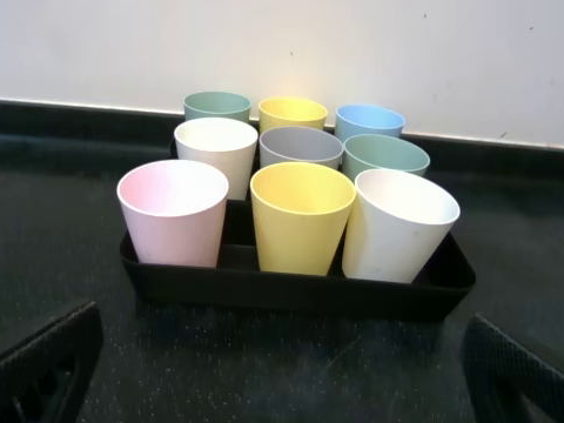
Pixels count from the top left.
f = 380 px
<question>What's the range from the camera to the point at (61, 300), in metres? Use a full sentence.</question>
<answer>Relative to the camera, the point at (61, 300) sits at a depth of 0.280 metres.</answer>
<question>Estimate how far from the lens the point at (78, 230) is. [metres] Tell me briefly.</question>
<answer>The point at (78, 230) is at a depth of 0.354 metres.</answer>
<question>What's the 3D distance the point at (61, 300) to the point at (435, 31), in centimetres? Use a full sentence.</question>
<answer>The distance from the point at (61, 300) to the point at (435, 31) is 46.1 centimetres.</answer>
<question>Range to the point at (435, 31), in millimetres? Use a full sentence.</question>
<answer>The range from the camera to the point at (435, 31) is 435 millimetres.</answer>
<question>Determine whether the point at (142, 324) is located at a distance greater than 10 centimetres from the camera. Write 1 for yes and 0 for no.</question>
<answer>1</answer>
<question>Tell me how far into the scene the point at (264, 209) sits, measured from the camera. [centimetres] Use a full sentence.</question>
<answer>Measured from the camera, the point at (264, 209) is 26.2 centimetres away.</answer>
